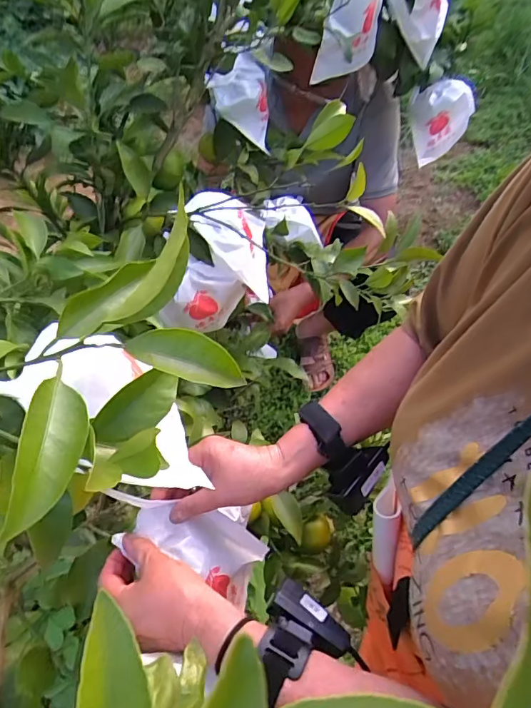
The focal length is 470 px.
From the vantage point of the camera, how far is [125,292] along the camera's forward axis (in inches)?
11.17

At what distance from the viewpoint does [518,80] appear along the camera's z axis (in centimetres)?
228.9

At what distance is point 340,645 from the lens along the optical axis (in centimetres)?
37.6

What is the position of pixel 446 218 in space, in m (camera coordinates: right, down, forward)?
(0.716, -0.535, 1.873)

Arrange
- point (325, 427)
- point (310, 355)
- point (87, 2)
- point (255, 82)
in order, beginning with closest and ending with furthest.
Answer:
point (325, 427)
point (87, 2)
point (255, 82)
point (310, 355)

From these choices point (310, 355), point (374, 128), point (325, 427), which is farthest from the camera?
point (310, 355)

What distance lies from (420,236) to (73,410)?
1819mm

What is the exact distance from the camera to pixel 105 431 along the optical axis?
0.259 metres

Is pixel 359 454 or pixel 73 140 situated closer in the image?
pixel 359 454

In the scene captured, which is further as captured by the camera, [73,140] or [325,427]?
[73,140]

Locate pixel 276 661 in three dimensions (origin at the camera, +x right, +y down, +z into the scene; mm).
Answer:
(8, 218, 336)

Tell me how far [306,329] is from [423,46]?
750 mm

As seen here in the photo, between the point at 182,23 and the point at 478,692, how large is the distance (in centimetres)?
91.9

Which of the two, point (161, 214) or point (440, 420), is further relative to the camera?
point (161, 214)

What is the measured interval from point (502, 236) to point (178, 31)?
72.6 centimetres

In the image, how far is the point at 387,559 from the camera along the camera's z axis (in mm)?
478

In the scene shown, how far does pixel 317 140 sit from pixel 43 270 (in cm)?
28.8

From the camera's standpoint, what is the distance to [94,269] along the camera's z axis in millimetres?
513

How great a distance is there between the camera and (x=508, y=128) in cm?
215.8

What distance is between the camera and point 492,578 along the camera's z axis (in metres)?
0.256

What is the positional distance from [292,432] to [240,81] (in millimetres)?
504

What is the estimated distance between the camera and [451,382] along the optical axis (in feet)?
1.054

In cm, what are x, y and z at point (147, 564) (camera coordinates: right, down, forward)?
(-10.0, 17.9, 40.1)
